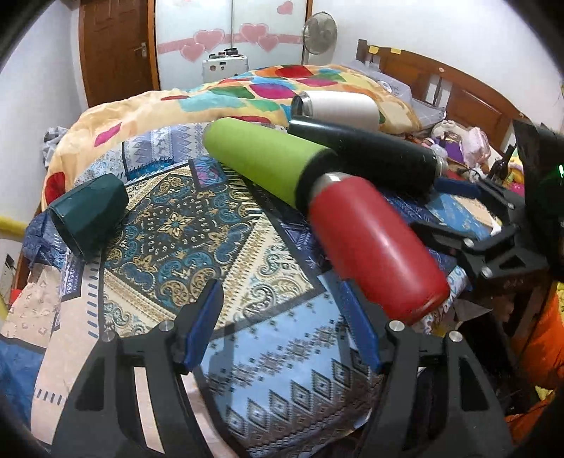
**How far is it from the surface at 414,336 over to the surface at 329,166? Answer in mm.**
Approx. 149 mm.

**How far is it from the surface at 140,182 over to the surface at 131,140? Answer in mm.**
Approx. 215 mm.

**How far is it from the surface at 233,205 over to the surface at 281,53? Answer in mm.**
Approx. 2235 mm.

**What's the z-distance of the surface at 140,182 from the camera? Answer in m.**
Approx. 0.253 m.

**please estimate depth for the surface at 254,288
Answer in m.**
Approx. 0.154 m.

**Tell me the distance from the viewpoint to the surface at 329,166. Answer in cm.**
Approx. 17.8 cm.

